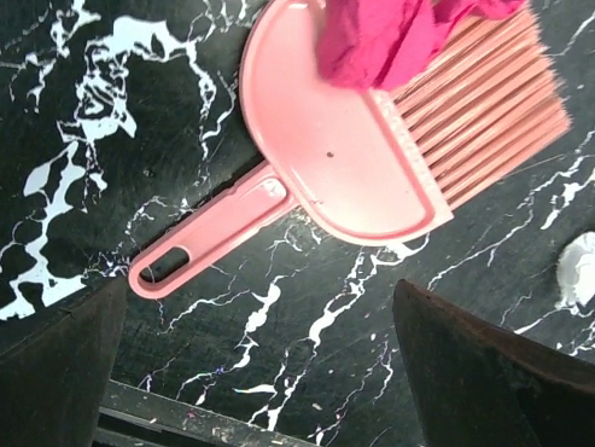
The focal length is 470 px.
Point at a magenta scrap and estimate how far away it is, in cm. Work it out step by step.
Location: (388, 12)
Edges: (326, 15), (511, 15)
Span in pixels = 511 - 326 = 185 px
True span ≈ 6.4 cm
Depth = focal length · true span / span in pixels = 470 · 6.4 / 185 = 16.3 cm
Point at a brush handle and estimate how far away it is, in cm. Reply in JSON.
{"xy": [203, 236], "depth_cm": 20.2}
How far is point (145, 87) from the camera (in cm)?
17.5
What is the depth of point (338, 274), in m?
0.228
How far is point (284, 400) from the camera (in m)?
0.261
